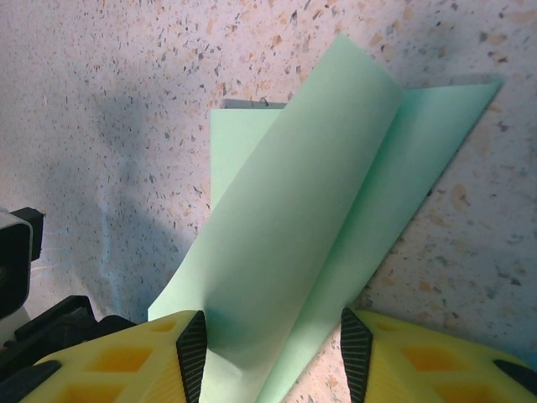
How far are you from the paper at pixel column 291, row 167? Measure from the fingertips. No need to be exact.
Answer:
Distance is 2 inches.
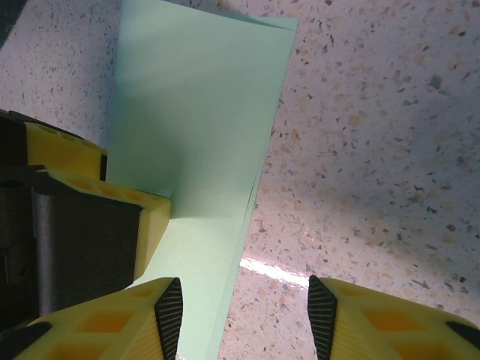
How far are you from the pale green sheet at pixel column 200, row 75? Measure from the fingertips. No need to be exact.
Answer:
Distance is 4 inches.
